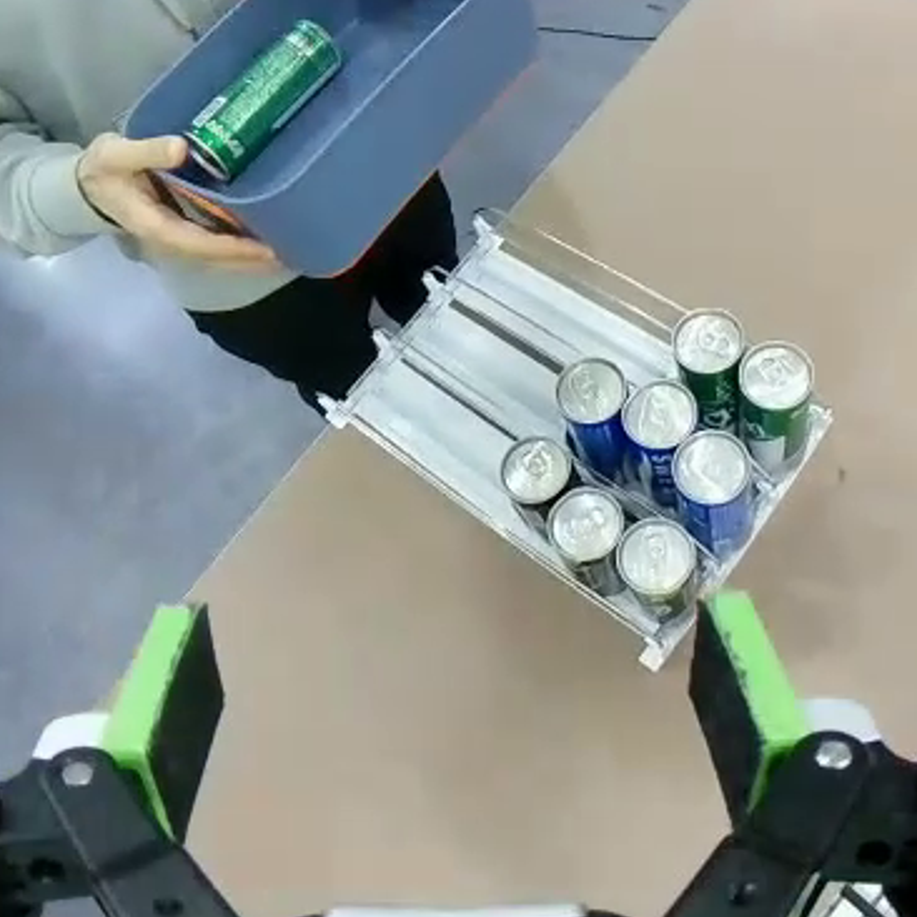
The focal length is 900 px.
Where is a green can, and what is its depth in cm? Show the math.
Location: (234, 129)
Edge pixels: (197, 165), (327, 36)
Apparent span = √((327 - 197)² + (165 - 36)²) = 183 px
Actual span ≈ 13.6 cm
Depth = focal length × actual span / apparent span = 900 × 13.6 / 183 = 66.9 cm
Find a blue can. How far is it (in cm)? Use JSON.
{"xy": [712, 459], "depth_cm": 57.2}
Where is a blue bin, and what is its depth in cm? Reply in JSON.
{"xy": [434, 53], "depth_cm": 54.5}
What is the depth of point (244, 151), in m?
0.640
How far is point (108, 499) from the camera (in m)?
1.958
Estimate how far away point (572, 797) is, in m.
0.619
